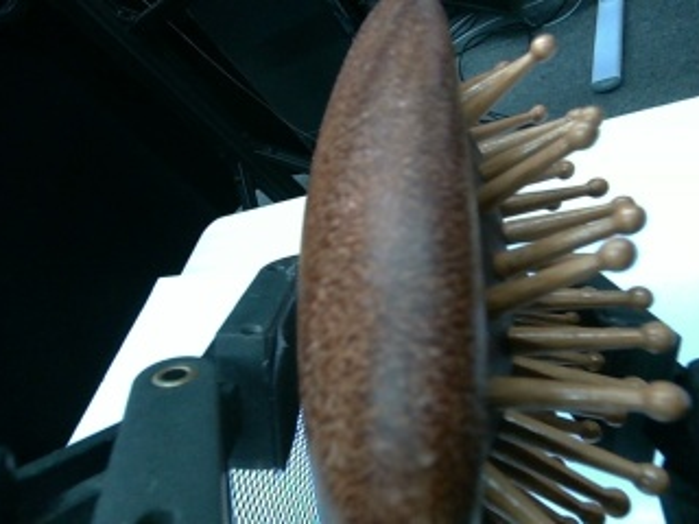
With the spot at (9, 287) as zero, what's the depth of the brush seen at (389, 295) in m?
Around -1.06 meters
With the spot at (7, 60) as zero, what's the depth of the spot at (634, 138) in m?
Around -0.84 meters
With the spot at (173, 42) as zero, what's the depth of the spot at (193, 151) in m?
Around 0.23 meters
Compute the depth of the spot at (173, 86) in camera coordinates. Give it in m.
Around 1.30 meters
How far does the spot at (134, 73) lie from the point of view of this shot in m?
Around 1.27 meters
